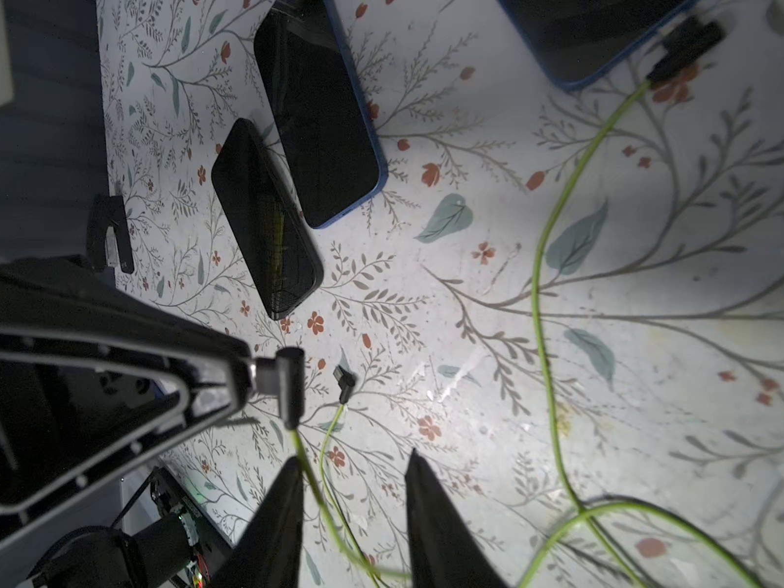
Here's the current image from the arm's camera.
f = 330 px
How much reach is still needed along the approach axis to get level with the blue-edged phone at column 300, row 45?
roughly 20.0 cm
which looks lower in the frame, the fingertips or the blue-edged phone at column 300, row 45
the fingertips
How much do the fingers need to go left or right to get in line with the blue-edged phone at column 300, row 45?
4.1 cm to the left
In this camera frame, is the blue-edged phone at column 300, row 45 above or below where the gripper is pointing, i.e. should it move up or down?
up
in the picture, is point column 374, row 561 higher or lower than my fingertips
lower
